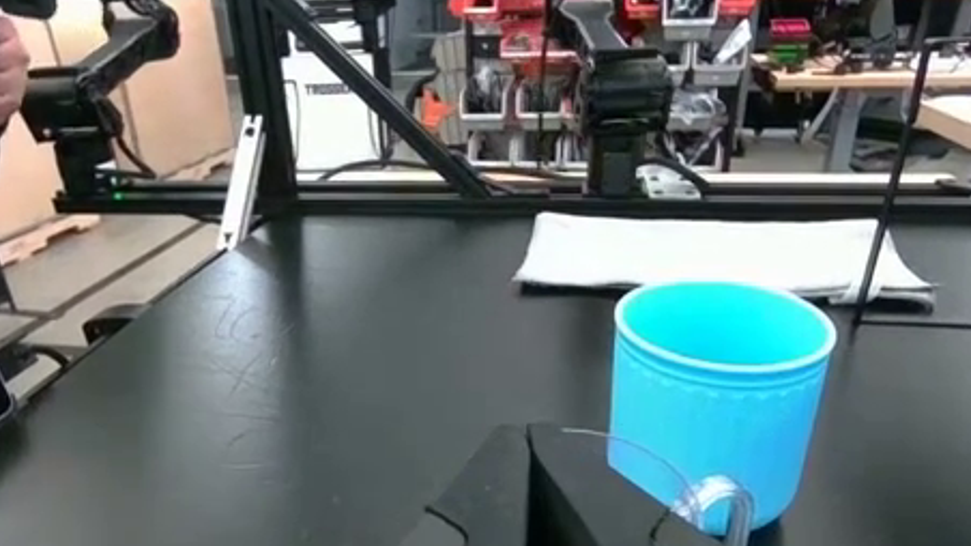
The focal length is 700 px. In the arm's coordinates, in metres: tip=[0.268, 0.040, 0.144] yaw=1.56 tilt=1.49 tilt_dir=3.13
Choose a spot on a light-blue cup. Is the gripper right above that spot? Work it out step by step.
Light-blue cup: at (720, 342)
Going straight down, the gripper lands: below the image
Gap right in the image ≈ 0.111 m
Gap up in the image ≈ 0.202 m
Image right, in the arm's axes = (cos(yaw), sin(yaw)) = (cos(1.56), sin(1.56)) = (0.011, 1.000)
Image up, in the arm's axes = (-sin(yaw), cos(yaw)) = (-1.000, 0.011)
Move = gap right * image right + gap up * image up = 0.111 * (0.011, 1.000) + 0.202 * (-1.000, 0.011) = (-0.201, 0.113) m
Target = tip + move = (0.268, 0.040) + (-0.201, 0.113) = (0.067, 0.153) m
Distance to move = sqrt((-0.201)^2 + 0.113^2) = 0.231 m
Lined up (within 0.02 m)? 0.231 >= 0.02, so no
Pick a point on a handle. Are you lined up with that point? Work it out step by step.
Handle: at (716, 491)
Going straight down, the gripper lands: below the image
Gap right in the image ≈ 0.068 m
Gap up in the image ≈ 0.085 m
Image right, in the arm's axes = (cos(yaw), sin(yaw)) = (cos(1.56), sin(1.56)) = (0.011, 1.000)
Image up, in the arm's axes = (-sin(yaw), cos(yaw)) = (-1.000, 0.011)
Move = gap right * image right + gap up * image up = 0.068 * (0.011, 1.000) + 0.085 * (-1.000, 0.011) = (-0.084, 0.069) m
Target = tip + move = (0.268, 0.040) + (-0.084, 0.069) = (0.184, 0.109) m
Distance to move = sqrt((-0.084)^2 + 0.069^2) = 0.109 m
Lined up (within 0.02 m)? 0.109 >= 0.02, so no
